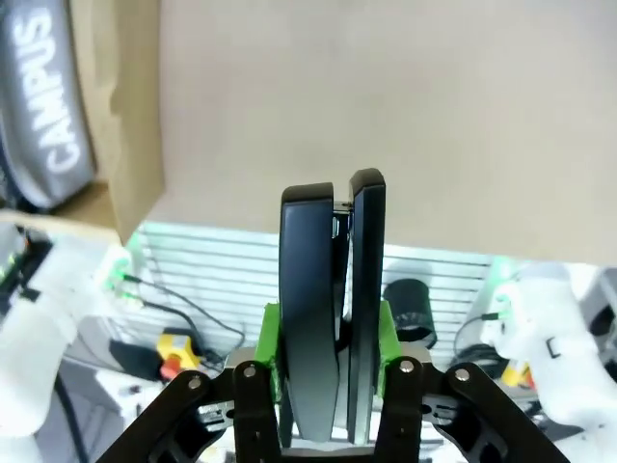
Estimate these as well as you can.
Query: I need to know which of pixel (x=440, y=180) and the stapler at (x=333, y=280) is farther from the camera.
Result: pixel (x=440, y=180)
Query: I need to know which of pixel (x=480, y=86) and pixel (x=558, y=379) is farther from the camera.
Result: pixel (x=558, y=379)
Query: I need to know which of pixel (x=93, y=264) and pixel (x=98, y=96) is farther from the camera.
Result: pixel (x=93, y=264)
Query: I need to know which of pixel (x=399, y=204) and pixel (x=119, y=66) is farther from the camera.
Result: pixel (x=399, y=204)
